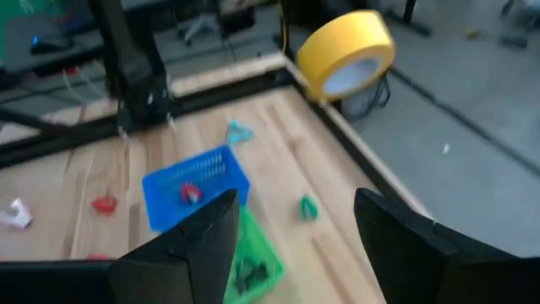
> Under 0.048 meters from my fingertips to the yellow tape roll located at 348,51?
no
